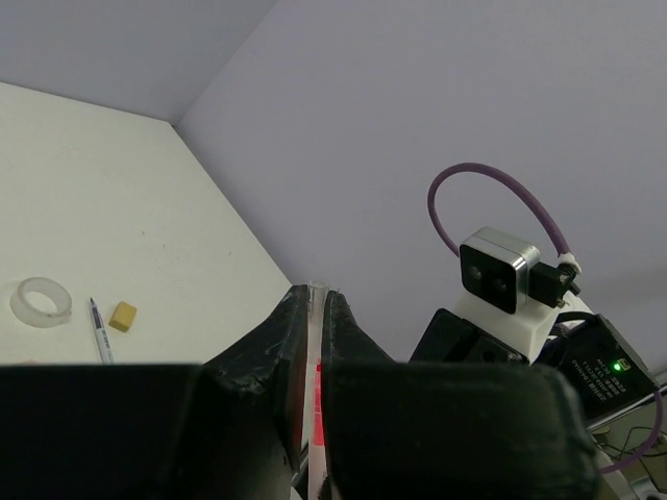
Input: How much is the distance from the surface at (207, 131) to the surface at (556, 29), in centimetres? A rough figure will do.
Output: Straight line: 71 cm.
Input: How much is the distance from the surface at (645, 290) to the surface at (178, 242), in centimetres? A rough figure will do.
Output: Straight line: 80 cm.
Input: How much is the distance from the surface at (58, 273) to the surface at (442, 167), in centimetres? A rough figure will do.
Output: Straight line: 64 cm.
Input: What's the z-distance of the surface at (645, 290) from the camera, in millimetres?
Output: Somewhere near 693 mm.
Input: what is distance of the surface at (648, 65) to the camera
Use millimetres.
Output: The camera is 646 mm from the surface at (648, 65).
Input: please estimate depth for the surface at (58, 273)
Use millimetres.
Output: I'd estimate 470 mm.
